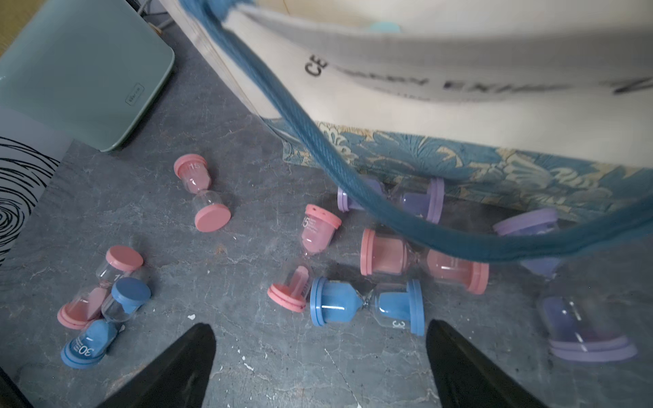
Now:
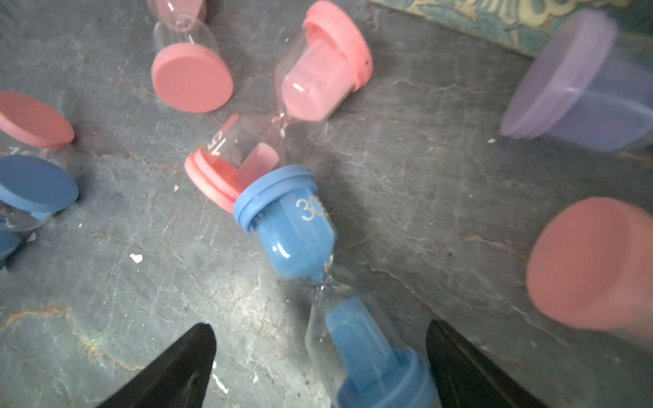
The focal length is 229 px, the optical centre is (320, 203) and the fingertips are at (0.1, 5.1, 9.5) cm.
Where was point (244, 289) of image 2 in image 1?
[252, 312]
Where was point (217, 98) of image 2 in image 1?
[224, 221]
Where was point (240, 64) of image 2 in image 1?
[231, 201]
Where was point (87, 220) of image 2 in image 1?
[157, 305]
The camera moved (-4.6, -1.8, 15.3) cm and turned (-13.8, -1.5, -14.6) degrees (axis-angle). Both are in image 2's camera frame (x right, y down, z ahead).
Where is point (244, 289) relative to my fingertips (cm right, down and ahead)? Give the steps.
Match in image 1: (252, 312)
Lens distortion: small, but non-square pixels can throw off triangulation
Depth by eye ≈ 13.7 cm
Right of the camera ≈ -4.5 cm
Down from the camera ≈ 4.8 cm
Offset = (right, down, depth) − fingertips = (-4.5, 4.8, 13.7) − (0.1, 5.1, 9.5) = (-4.6, -0.3, 4.2) cm
Between the fingers? no
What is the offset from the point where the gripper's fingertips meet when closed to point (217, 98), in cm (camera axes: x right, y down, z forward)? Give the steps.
Match in image 1: (224, 221)
Lens distortion: small, but non-square pixels can throw off triangulation
Depth by eye ≈ 15.2 cm
Right of the camera ≈ -6.8 cm
Down from the camera ≈ -6.5 cm
Offset = (right, down, depth) − fingertips = (-6.8, -6.5, 15.2) − (0.1, 5.1, 9.5) = (-6.9, -11.6, 5.7) cm
Between the fingers? no
